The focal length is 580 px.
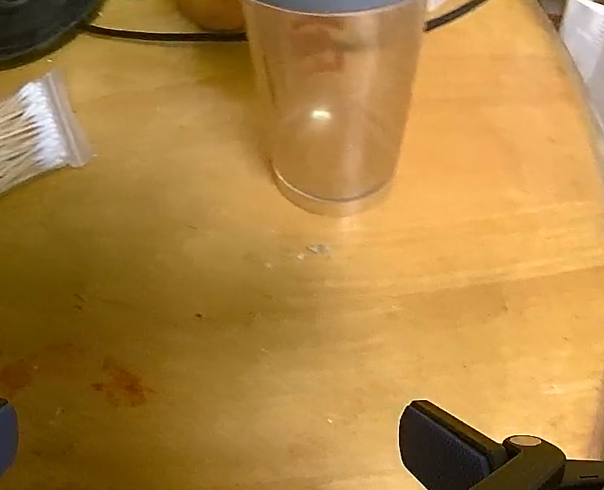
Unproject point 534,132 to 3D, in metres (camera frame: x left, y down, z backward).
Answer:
(-0.152, -0.072, -0.355)

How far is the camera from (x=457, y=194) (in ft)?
1.095

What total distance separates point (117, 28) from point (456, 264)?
305 mm

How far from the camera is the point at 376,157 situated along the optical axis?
28.8 centimetres

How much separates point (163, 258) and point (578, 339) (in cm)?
23.3

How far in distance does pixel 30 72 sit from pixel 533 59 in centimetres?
37.5

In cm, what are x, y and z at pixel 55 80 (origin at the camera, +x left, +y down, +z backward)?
(17.1, -11.9, -38.0)

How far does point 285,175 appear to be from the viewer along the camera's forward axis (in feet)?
1.039

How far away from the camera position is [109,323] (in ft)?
0.993

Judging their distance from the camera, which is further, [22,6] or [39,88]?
[22,6]

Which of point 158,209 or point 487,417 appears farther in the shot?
point 158,209

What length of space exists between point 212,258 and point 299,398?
0.302 ft

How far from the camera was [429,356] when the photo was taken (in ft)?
0.948

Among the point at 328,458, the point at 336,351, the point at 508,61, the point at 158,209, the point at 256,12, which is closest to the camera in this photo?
the point at 256,12

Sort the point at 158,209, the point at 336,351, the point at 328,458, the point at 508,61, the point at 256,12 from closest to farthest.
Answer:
the point at 256,12, the point at 328,458, the point at 336,351, the point at 158,209, the point at 508,61

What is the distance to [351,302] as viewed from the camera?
30.5cm

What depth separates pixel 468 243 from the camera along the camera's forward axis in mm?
318

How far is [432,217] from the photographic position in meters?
0.327

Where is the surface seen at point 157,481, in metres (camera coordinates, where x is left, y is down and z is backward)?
(0.067, 0.115, -0.262)

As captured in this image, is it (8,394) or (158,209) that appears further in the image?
(158,209)

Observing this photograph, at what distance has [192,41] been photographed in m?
0.405

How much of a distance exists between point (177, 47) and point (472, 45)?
213mm

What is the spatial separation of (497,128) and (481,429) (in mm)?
187
